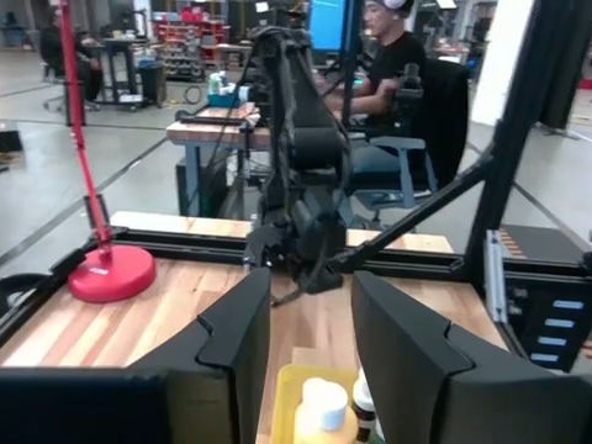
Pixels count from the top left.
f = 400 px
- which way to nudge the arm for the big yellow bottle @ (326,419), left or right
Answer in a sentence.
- To bring the tool in line with the big yellow bottle @ (326,419), nudge it right.
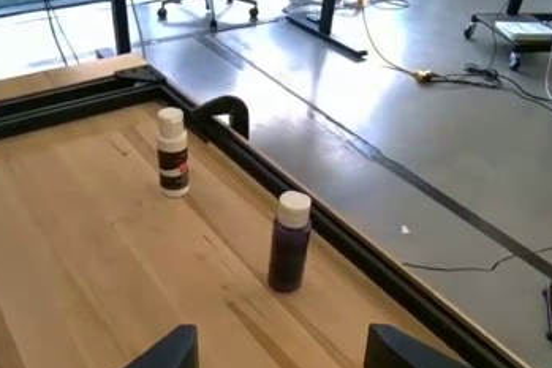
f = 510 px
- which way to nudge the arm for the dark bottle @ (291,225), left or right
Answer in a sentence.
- To bring the tool in line with the dark bottle @ (291,225), nudge it right.
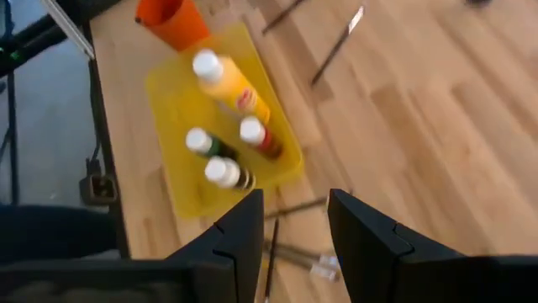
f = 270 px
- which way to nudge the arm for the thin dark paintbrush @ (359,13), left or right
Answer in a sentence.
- To bring the tool in line with the thin dark paintbrush @ (359,13), nudge it right.
